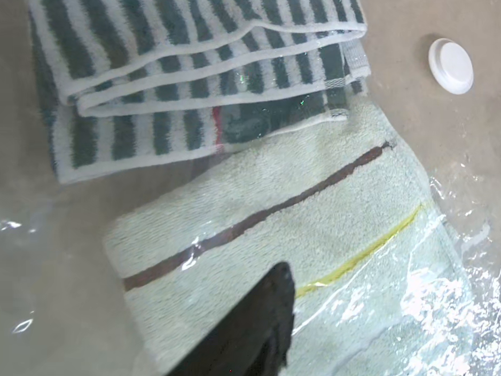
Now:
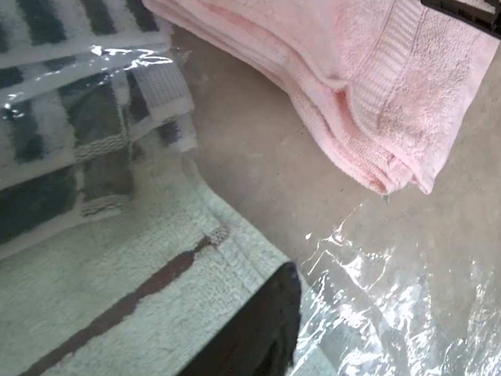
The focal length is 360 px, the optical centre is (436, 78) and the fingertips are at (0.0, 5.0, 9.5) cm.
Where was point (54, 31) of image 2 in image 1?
[323, 17]
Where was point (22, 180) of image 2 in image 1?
[302, 93]
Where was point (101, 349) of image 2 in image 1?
[332, 193]
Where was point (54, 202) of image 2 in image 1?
[315, 107]
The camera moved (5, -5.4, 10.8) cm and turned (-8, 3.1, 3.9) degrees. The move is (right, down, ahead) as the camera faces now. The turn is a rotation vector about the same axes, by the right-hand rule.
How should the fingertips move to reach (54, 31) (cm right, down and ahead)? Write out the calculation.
Same point in image 1: (323, 17)
Lens distortion: small
Without the rotation = (323, 17) rotated by (8, -3.1, -3.9) degrees = (291, -29)
Shift in x = 291 - 54 = 237 px
Pixels from centre = 291 - 436 = -145 px
Depth = (focal length · move right - pixels from centre · move ahead) / shift = (360 · 5 - (-145) · 10.8) / 237 = (1800 - (-1566)) / 237 = 3366 / 237 = 14.2 cm
Right of the camera ≈ -15.2 cm
Down from the camera ≈ -1.7 cm
From the fingertips = (right, down, depth) - fingertips = (-15.2, -1.7, 14.2) - (0.0, 5.0, 9.5) = (-15.2, -6.7, 4.7) cm
Between the fingers? no
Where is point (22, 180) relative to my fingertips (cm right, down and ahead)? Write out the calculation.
Same point in image 1: (302, 93)
Lens distortion: small
Without the rotation = (302, 93) rotated by (8, -3.1, -3.9) degrees = (279, 52)
Shift in x = 279 - 22 = 257 px
Pixels from centre = 279 - 436 = -157 px
Depth = (focal length · move right - pixels from centre · move ahead) / shift = (360 · 5 - (-157) · 10.8) / 257 = (1800 - (-1695.6)) / 257 = 3495.6 / 257 = 13.6 cm
Right of the camera ≈ -15.8 cm
Down from the camera ≈ 3.6 cm
From the fingertips = (right, down, depth) - fingertips = (-15.8, 3.6, 13.6) - (0.0, 5.0, 9.5) = (-15.8, -1.4, 4.1) cm
Between the fingers? no
